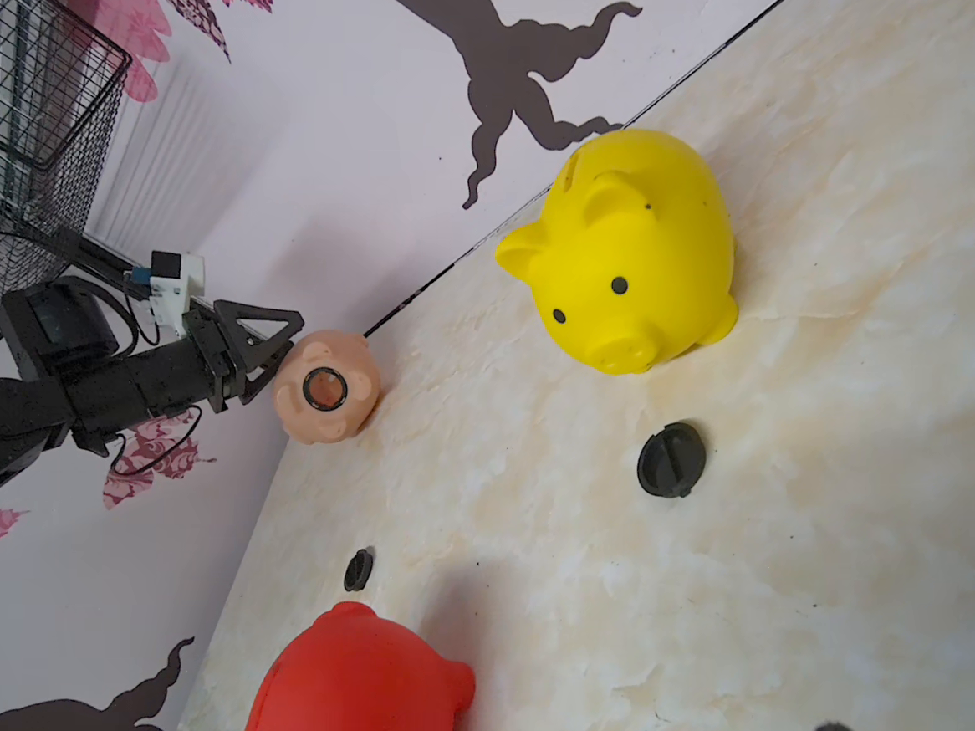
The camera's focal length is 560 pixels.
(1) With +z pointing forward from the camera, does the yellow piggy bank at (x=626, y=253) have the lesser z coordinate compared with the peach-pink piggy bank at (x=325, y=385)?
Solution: Yes
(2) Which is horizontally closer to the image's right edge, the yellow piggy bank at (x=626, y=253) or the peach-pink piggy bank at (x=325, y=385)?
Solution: The yellow piggy bank
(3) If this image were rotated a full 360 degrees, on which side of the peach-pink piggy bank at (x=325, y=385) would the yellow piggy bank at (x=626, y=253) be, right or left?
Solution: Right
